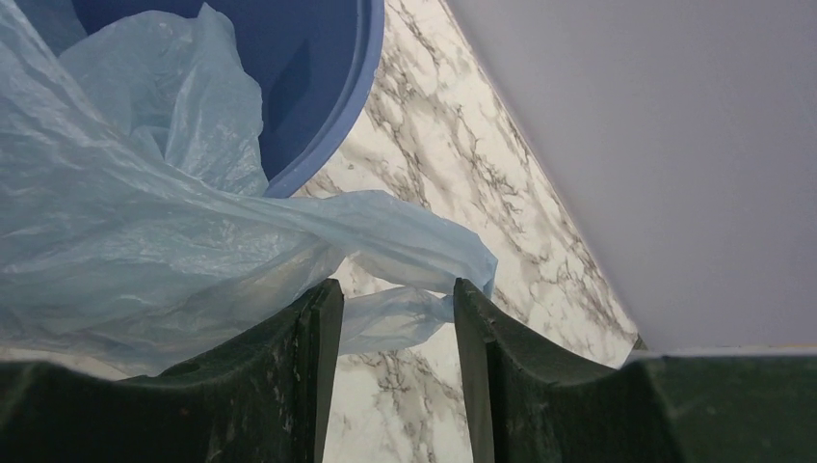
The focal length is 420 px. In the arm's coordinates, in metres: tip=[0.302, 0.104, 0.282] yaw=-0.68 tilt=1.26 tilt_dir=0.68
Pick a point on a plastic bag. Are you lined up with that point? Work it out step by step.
Plastic bag: at (151, 260)
Where the gripper would land if lowered vertically: (395, 287)
Offset right in the picture ≈ -0.075 m
Offset up in the picture ≈ -0.001 m
Picture right, in the arm's axes = (cos(yaw), sin(yaw)) = (cos(-0.68), sin(-0.68)) = (0.778, -0.629)
Picture up, in the arm's axes = (-sin(yaw), cos(yaw)) = (0.629, 0.778)
Move = offset right · picture right + offset up · picture up = -0.075 · (0.778, -0.629) + (-0.001) · (0.629, 0.778) = (-0.059, 0.046) m
Target = tip + move = (0.302, 0.104) + (-0.059, 0.046) = (0.243, 0.150) m
Distance to move = √((-0.059)² + 0.046²) = 0.075 m
Lined up (within 0.02 m)? 0.075 ≥ 0.02, so no
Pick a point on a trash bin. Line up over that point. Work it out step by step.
Trash bin: at (307, 40)
Where the gripper would land if lowered vertically: (395, 287)
Offset right in the picture ≈ -0.029 m
Offset up in the picture ≈ 0.125 m
Picture right, in the arm's axes = (cos(yaw), sin(yaw)) = (cos(-0.68), sin(-0.68)) = (0.778, -0.629)
Picture up, in the arm's axes = (-sin(yaw), cos(yaw)) = (0.629, 0.778)
Move = offset right · picture right + offset up · picture up = -0.029 · (0.778, -0.629) + 0.125 · (0.629, 0.778) = (0.056, 0.115) m
Target = tip + move = (0.302, 0.104) + (0.056, 0.115) = (0.358, 0.219) m
Distance to move = √(0.056² + 0.115²) = 0.128 m
Already lined up (within 0.02 m)? 0.128 ≥ 0.02, so no
